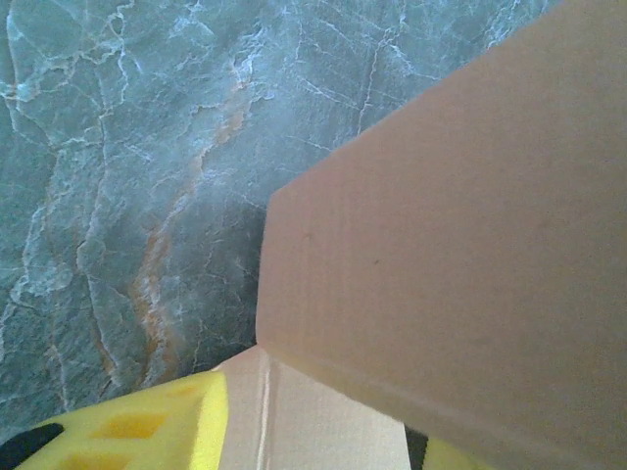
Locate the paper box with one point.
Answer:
(442, 245)

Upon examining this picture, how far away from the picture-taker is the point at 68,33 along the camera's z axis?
3.95 inches

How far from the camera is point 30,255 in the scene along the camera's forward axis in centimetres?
9.6

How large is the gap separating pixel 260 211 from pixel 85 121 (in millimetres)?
53

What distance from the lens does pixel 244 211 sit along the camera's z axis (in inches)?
4.71

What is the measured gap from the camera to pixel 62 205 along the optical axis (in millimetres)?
99

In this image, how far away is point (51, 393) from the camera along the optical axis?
97 mm

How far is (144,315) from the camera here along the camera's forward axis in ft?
0.35

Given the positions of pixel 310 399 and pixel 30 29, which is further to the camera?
pixel 310 399

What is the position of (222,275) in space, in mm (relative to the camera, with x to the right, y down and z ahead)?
(-26, 12, 116)

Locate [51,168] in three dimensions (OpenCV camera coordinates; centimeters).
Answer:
(-6.6, -1.7, 9.8)

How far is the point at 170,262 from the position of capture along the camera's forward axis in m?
0.11

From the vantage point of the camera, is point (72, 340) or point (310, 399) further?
point (310, 399)

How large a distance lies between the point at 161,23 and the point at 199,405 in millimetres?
104

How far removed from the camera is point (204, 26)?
11.6 centimetres

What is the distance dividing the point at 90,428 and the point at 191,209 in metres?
0.06

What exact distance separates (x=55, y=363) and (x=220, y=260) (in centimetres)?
4.9
